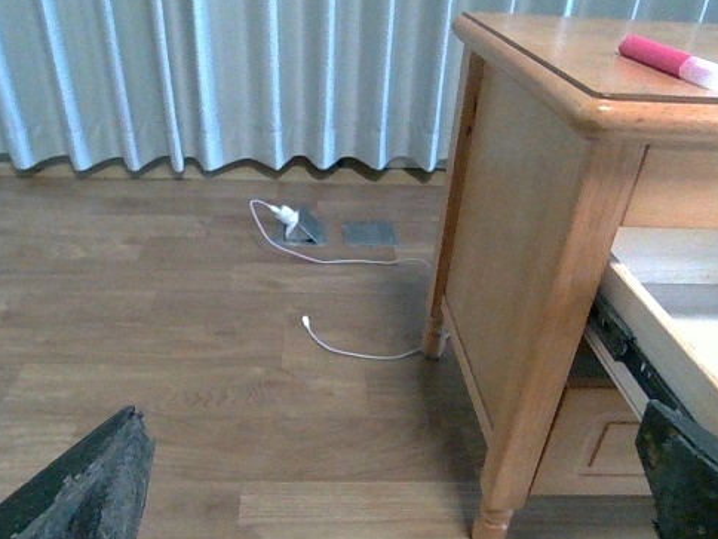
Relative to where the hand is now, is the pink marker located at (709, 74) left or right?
right

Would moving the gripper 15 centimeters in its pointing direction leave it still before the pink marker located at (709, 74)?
Yes.

